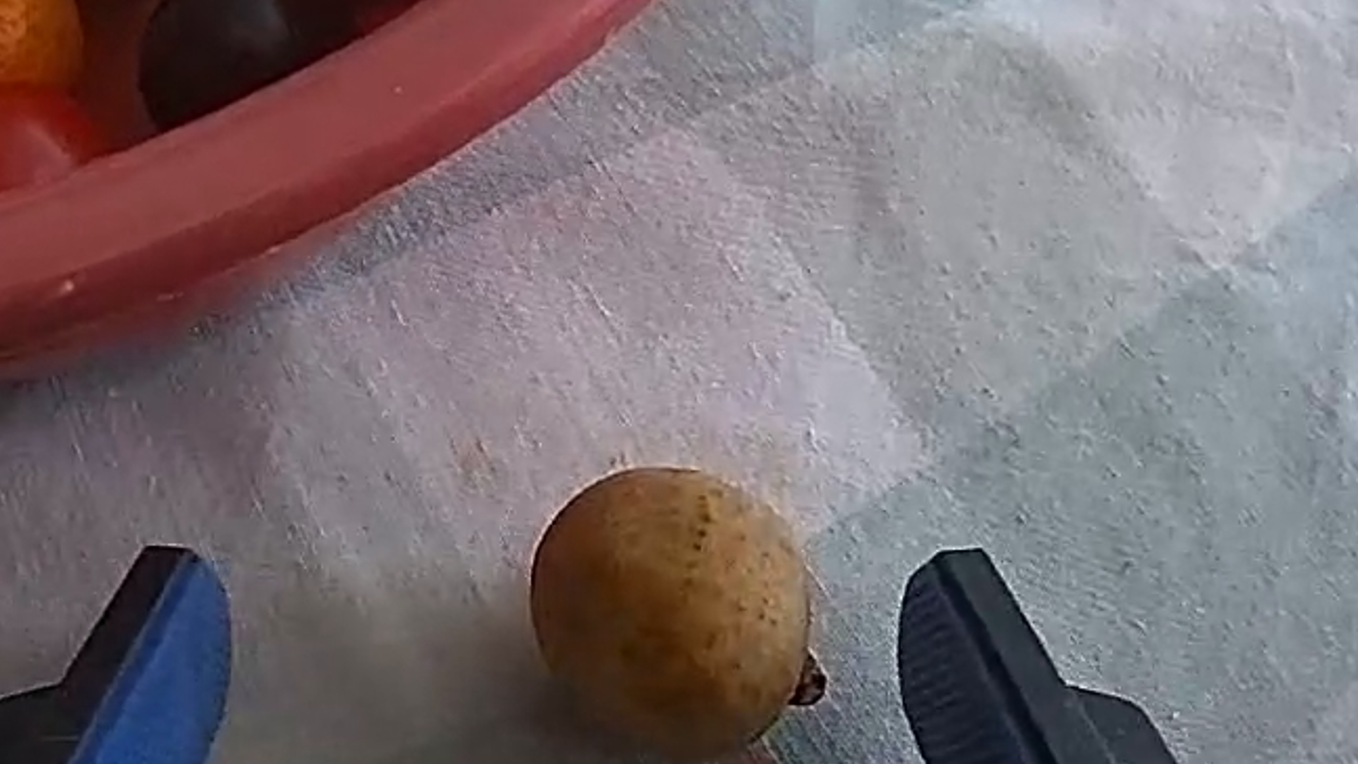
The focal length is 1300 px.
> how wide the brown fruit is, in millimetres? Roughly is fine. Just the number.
25
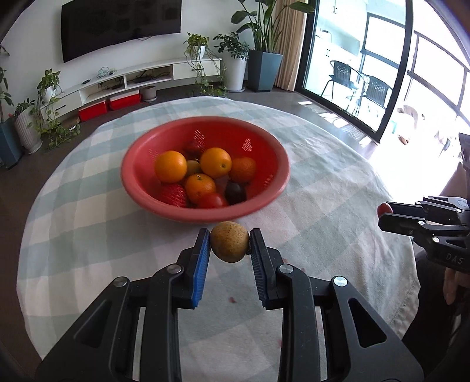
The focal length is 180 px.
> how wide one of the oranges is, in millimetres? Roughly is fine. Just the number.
39
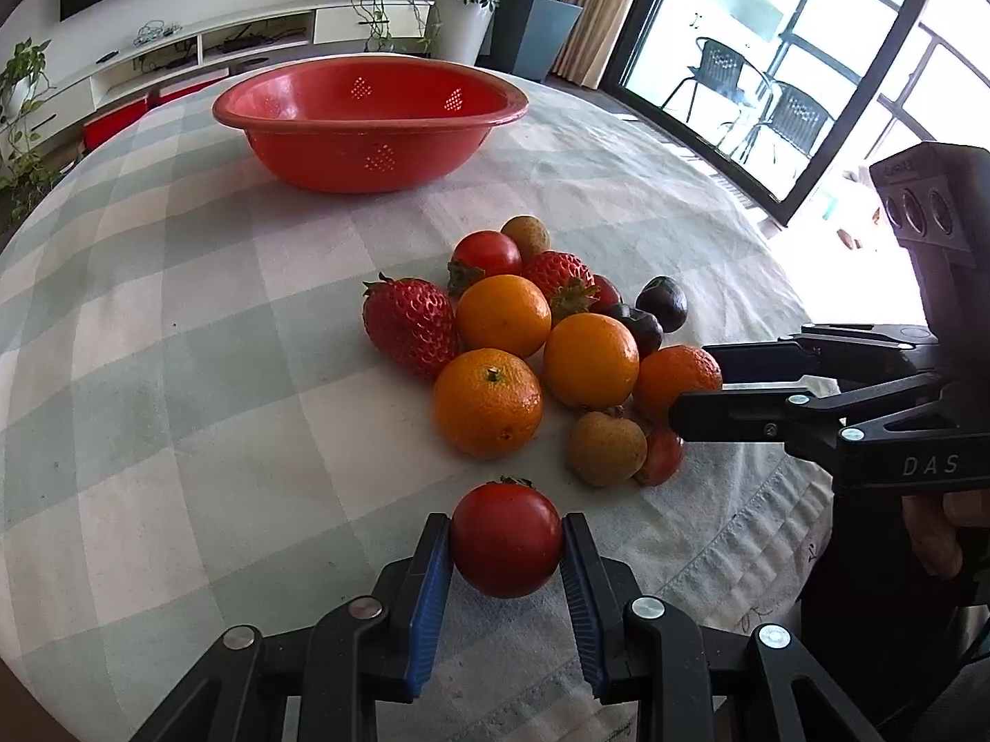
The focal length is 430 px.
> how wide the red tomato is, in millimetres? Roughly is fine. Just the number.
32
